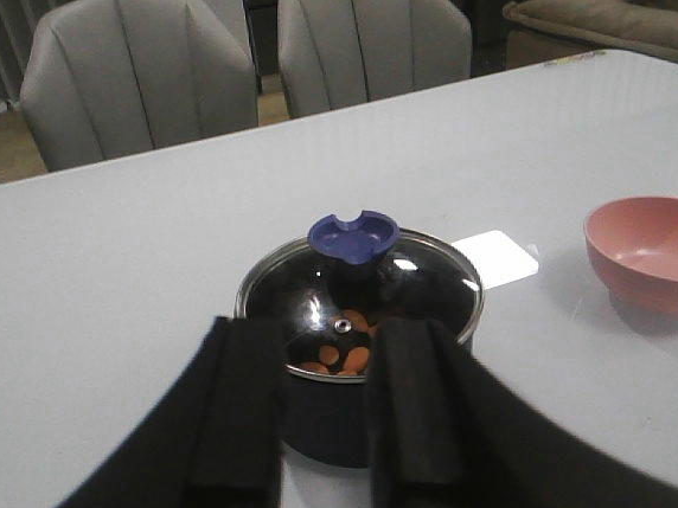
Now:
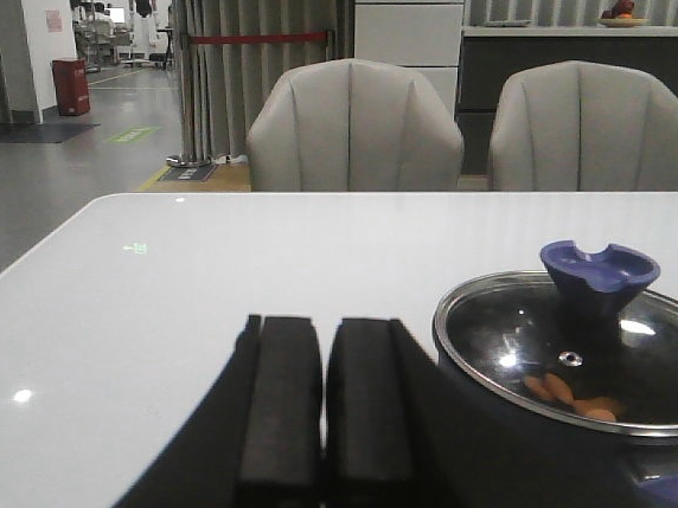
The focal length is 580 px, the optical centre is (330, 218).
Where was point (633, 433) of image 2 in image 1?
hidden
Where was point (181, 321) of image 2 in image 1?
out of view
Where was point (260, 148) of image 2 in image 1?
[37, 111]
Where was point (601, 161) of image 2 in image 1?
[381, 57]
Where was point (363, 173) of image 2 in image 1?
[161, 113]
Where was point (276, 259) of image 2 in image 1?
[83, 253]
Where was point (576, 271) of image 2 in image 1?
[336, 248]
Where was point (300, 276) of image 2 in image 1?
[111, 267]
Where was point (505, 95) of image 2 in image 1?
[282, 7]
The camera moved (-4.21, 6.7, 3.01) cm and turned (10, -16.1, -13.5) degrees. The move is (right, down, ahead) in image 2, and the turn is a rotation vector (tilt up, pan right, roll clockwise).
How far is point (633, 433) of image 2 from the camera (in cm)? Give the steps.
Match in image 1: hidden, so can't triangulate
Estimated depth ≈ 26.0 cm
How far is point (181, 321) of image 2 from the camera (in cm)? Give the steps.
Match in image 1: out of view, so can't triangulate
Estimated depth ≈ 53.5 cm
